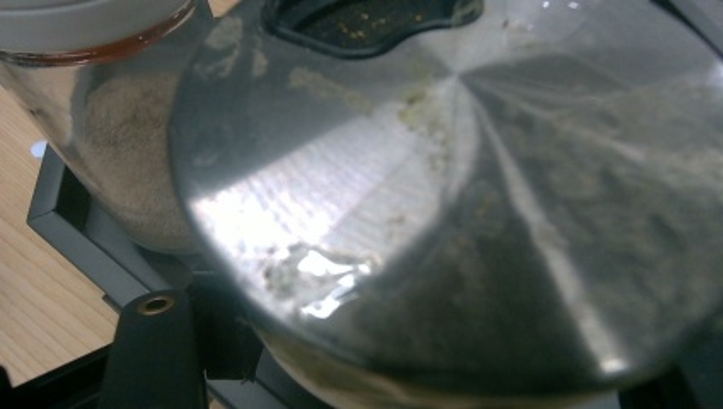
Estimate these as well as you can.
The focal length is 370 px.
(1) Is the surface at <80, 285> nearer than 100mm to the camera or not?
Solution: nope
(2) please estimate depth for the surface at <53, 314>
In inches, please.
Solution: approximately 10.2in
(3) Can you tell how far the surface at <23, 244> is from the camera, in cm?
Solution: approximately 28.8cm
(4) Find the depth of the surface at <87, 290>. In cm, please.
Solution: approximately 26.8cm
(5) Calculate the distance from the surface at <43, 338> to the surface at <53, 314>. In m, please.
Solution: approximately 0.016m
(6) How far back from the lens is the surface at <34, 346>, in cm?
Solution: approximately 25.0cm
